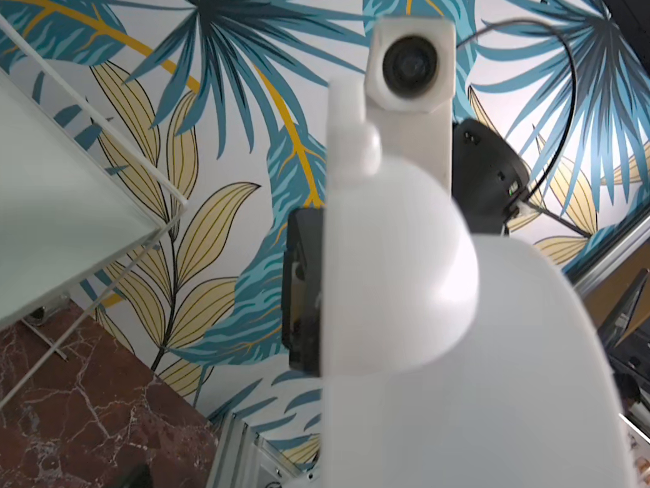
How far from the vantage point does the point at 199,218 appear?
726 millimetres

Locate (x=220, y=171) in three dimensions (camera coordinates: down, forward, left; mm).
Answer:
(-113, 709, 172)

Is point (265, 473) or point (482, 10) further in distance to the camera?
point (265, 473)

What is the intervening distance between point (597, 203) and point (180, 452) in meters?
0.805

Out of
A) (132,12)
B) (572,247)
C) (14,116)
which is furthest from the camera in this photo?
(572,247)

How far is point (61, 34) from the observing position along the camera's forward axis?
0.658 meters

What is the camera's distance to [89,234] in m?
0.211

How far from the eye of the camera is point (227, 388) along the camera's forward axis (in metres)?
0.802

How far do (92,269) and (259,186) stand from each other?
1.717 feet

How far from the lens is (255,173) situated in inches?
27.99

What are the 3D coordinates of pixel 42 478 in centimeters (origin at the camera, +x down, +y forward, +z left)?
(23.9, 47.2, 30.6)

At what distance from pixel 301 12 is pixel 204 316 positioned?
50.8 centimetres

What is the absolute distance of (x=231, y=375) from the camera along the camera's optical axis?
2.613 feet

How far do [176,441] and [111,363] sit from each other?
15.1cm

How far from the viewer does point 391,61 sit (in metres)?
0.161

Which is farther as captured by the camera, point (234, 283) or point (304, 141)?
point (234, 283)

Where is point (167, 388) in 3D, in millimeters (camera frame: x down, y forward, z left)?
(228, 726, 266)

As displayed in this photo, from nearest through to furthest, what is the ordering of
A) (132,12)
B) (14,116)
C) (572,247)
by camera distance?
1. (14,116)
2. (132,12)
3. (572,247)

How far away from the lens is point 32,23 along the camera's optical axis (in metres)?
0.654

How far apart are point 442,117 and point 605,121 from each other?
70.7 cm

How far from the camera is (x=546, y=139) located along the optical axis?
27.79 inches

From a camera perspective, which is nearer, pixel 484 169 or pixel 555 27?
pixel 484 169

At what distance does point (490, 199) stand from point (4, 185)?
0.243 m
